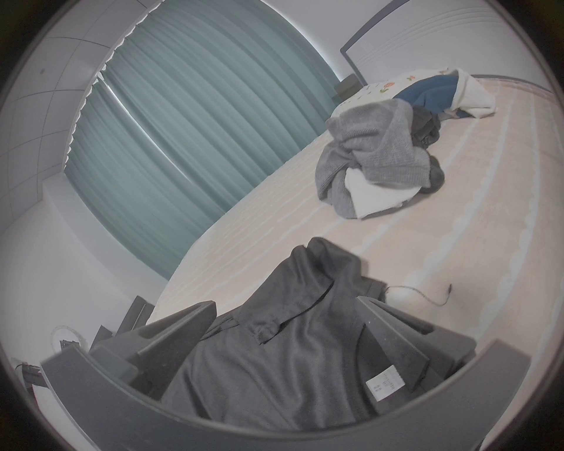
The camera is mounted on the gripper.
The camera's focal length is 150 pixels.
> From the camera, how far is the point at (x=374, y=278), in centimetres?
about 14.3 centimetres
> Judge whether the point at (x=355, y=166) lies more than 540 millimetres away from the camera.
nope
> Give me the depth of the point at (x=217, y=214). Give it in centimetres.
about 154.8 centimetres
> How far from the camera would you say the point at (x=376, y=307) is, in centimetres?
about 6.8 centimetres
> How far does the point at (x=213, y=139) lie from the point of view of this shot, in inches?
about 46.7 inches
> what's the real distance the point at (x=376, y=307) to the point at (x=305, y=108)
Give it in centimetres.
about 154.4 centimetres
